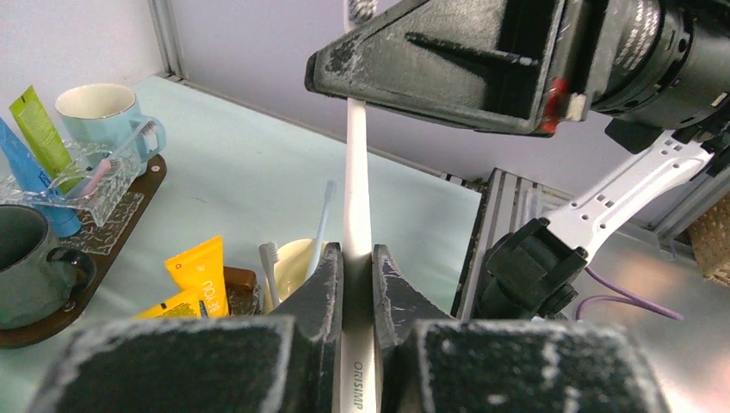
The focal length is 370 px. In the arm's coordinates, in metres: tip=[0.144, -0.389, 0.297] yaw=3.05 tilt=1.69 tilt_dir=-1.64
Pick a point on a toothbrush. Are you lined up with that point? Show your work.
Toothbrush: pixel (328, 198)
Spot straight below the gripper: (363, 254)
Gap right in the image ≈ -0.019 m
Gap up in the image ≈ 0.211 m
Image right, in the arm's axes = (cos(yaw), sin(yaw)) = (cos(3.05), sin(3.05)) = (-0.996, 0.091)
Image up, in the arm's axes = (-sin(yaw), cos(yaw)) = (-0.091, -0.996)
Move = gap right × image right + gap up × image up = -0.019 × (-0.996, 0.091) + 0.211 × (-0.091, -0.996) = (0.000, -0.212) m
Target = tip + move = (0.144, -0.389) + (0.000, -0.212) = (0.144, -0.601) m
Length of the move = √(0.000² + (-0.212)²) = 0.212 m
Lined up (within 0.02 m)? 0.212 ≥ 0.02, so no
